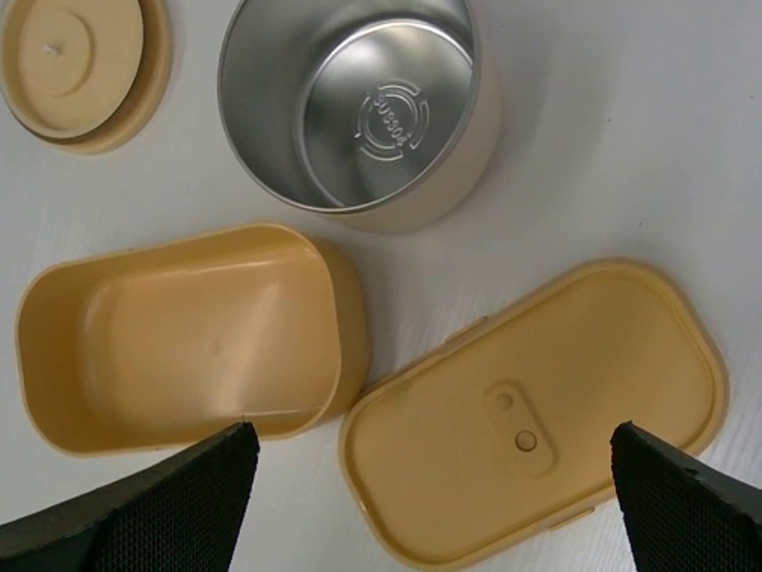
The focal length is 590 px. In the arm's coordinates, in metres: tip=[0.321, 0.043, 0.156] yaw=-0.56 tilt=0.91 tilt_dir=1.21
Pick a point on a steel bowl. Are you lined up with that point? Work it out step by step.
Steel bowl: pixel (359, 91)
Spot straight below the gripper: (505, 399)
Gap right in the picture ~ -0.073 m
Gap up in the picture ~ 0.152 m
Picture right, in the arm's axes = (cos(yaw), sin(yaw)) = (cos(-0.56), sin(-0.56)) = (0.847, -0.531)
Picture up, in the arm's axes = (-sin(yaw), cos(yaw)) = (0.531, 0.847)
Move = gap right * picture right + gap up * picture up = -0.073 * (0.847, -0.531) + 0.152 * (0.531, 0.847) = (0.019, 0.168) m
New position = tip + move = (0.321, 0.043) + (0.019, 0.168) = (0.340, 0.211) m
Length of the move = sqrt(0.019**2 + 0.168**2) = 0.169 m
Lined up (within 0.02 m)? 0.169 >= 0.02, so no
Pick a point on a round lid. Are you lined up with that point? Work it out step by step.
Round lid: pixel (71, 39)
Spot straight below the gripper: (505, 399)
Gap right in the picture ~ -0.251 m
Gap up in the picture ~ 0.200 m
Picture right, in the arm's axes = (cos(yaw), sin(yaw)) = (cos(-0.56), sin(-0.56)) = (0.847, -0.531)
Picture up, in the arm's axes = (-sin(yaw), cos(yaw)) = (0.531, 0.847)
Move = gap right * picture right + gap up * picture up = -0.251 * (0.847, -0.531) + 0.200 * (0.531, 0.847) = (-0.106, 0.303) m
New position = tip + move = (0.321, 0.043) + (-0.106, 0.303) = (0.215, 0.346) m
Length of the move = sqrt((-0.106)**2 + 0.303**2) = 0.321 m
Lined up (within 0.02 m)? 0.321 >= 0.02, so no
